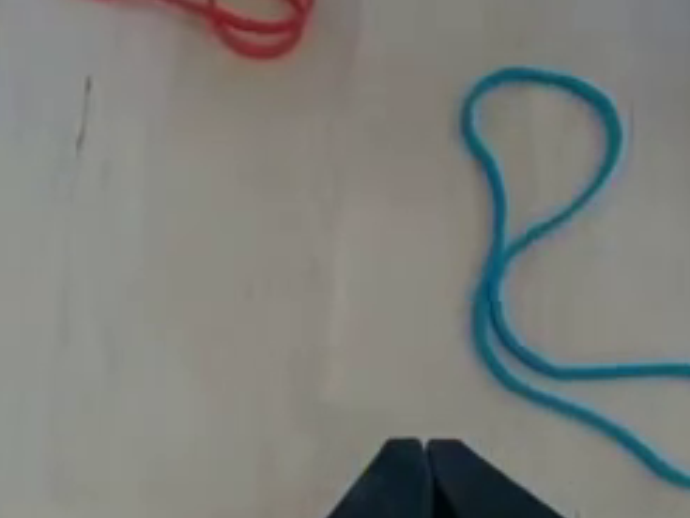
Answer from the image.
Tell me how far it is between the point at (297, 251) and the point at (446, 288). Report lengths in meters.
Approximately 0.037 m.
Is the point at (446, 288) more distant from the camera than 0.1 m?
Yes.
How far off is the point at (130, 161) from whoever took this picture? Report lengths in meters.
Approximately 0.224 m.
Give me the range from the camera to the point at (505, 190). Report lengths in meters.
Approximately 0.234 m.
